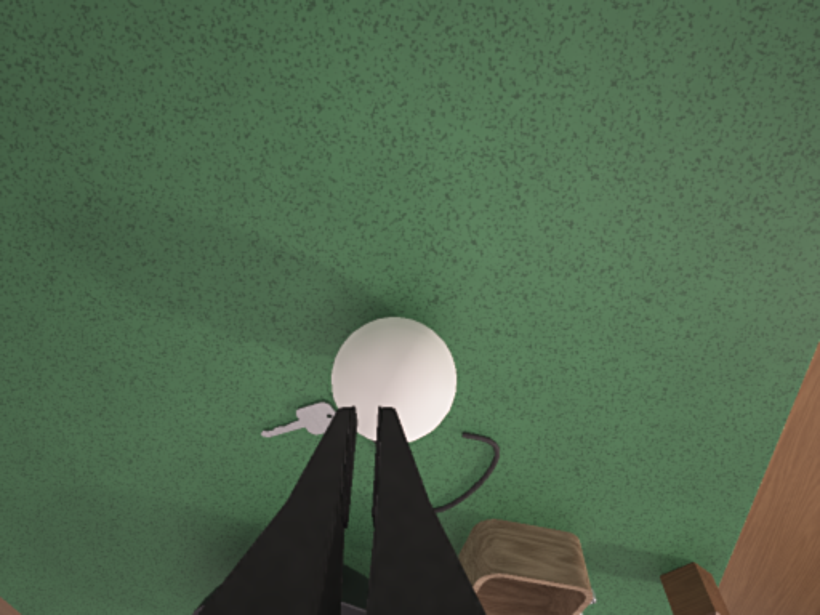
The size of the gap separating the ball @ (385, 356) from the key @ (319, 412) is 0.042 m.
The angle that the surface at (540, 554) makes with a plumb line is 0 deg.
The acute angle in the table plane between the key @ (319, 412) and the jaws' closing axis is 23 deg.
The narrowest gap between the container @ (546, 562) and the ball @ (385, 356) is 0.155 m.
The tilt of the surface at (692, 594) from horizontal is 90 deg.
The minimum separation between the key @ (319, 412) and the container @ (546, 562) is 0.148 m.
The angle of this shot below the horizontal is 56 deg.
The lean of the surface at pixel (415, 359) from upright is 26 deg.
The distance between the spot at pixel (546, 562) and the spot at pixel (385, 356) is 0.240 m.
